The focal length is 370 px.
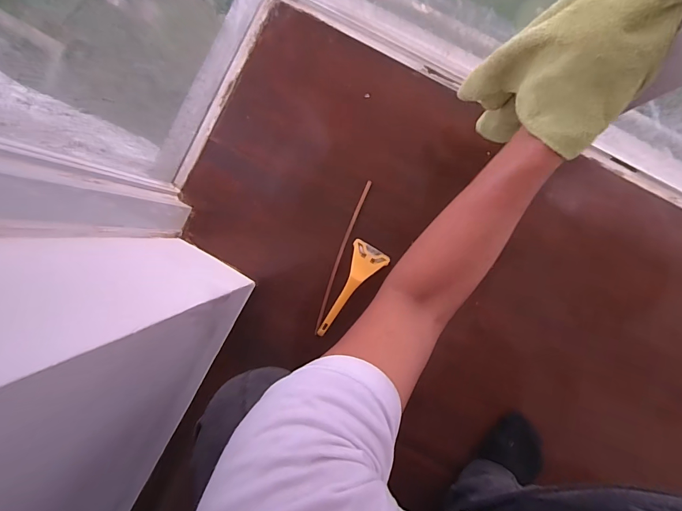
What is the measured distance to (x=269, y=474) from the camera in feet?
0.68

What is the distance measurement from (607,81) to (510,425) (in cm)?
48.7

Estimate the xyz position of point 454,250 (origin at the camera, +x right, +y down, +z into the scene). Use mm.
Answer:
(100, -4, 329)

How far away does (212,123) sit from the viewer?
598mm

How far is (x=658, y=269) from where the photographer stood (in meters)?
0.58

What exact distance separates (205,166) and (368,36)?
1.060 ft

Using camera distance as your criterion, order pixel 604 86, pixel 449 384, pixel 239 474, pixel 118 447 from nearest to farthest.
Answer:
1. pixel 239 474
2. pixel 604 86
3. pixel 118 447
4. pixel 449 384

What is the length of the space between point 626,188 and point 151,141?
2.287 feet

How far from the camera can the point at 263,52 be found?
588 mm

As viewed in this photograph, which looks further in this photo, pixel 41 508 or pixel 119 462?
pixel 119 462

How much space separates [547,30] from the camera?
0.943 ft

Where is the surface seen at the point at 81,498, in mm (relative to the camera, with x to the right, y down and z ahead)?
(-260, 243, 376)

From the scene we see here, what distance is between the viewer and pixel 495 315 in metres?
0.70

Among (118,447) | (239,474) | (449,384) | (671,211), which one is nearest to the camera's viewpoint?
(239,474)

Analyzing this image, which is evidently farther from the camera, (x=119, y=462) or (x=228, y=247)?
(x=228, y=247)

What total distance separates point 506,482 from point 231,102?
0.70 metres

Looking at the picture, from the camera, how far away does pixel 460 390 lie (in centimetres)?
72.3

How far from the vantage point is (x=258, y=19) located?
1.901ft

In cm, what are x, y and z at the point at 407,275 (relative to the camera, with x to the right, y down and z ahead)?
(6.0, 1.8, 33.9)

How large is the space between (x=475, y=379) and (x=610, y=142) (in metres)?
0.46

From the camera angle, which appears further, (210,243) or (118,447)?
(210,243)

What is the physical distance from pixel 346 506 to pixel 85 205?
375 millimetres

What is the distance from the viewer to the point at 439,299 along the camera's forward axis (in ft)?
1.13
